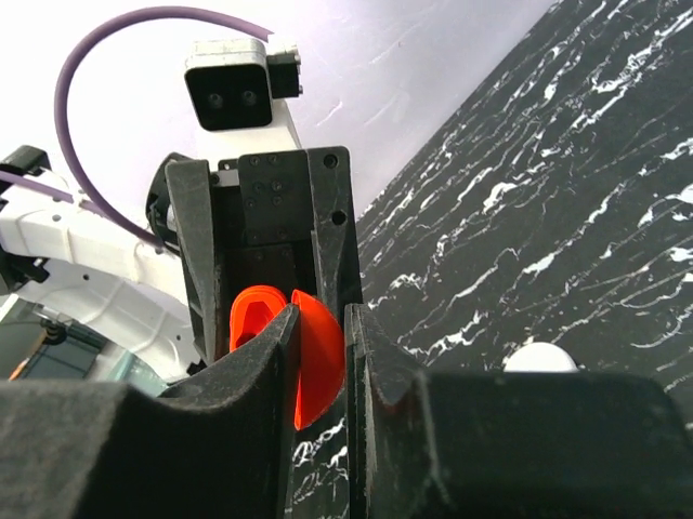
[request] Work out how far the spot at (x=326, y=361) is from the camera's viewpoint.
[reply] Roughly 13.9 centimetres from the viewpoint.
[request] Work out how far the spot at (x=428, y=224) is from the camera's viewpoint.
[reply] Roughly 53.1 centimetres from the viewpoint.
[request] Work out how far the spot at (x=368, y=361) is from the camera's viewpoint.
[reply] Roughly 8.9 centimetres from the viewpoint.
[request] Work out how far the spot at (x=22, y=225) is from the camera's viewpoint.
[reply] Roughly 34.2 centimetres from the viewpoint.
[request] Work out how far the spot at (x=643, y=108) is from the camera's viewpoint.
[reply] Roughly 34.6 centimetres from the viewpoint.
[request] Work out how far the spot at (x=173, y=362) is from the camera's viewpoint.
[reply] Roughly 49.3 centimetres from the viewpoint.
